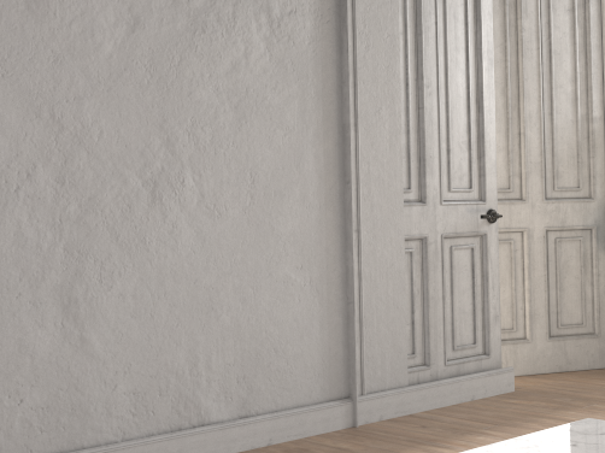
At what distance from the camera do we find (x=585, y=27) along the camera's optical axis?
6.63 meters

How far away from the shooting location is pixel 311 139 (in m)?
5.04

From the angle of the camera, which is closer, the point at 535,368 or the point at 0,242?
the point at 0,242

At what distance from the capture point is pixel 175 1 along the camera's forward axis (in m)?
4.55

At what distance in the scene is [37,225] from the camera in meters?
4.14

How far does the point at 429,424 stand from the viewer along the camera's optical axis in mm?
5162

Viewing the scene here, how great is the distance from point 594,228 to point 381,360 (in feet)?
6.74

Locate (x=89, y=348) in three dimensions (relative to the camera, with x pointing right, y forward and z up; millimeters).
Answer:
(-834, 4288, -479)

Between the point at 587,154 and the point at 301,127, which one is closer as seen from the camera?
the point at 301,127

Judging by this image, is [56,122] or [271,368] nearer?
[56,122]

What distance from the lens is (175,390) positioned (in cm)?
455

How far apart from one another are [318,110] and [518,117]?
1.90 m

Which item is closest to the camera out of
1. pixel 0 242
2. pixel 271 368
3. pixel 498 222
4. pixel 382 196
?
pixel 0 242

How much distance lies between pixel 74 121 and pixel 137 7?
565mm

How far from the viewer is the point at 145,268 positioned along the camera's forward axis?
4451mm

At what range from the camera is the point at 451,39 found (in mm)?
5752

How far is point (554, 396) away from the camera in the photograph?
577 centimetres

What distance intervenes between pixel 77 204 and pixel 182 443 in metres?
1.10

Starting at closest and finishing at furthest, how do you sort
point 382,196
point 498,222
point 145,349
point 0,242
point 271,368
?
point 0,242
point 145,349
point 271,368
point 382,196
point 498,222

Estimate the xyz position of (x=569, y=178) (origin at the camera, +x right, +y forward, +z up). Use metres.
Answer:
(1.67, 6.61, 0.30)

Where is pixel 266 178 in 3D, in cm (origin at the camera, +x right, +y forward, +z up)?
(-16, 487, 22)

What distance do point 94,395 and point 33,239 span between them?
2.21ft

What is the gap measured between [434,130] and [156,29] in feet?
5.81
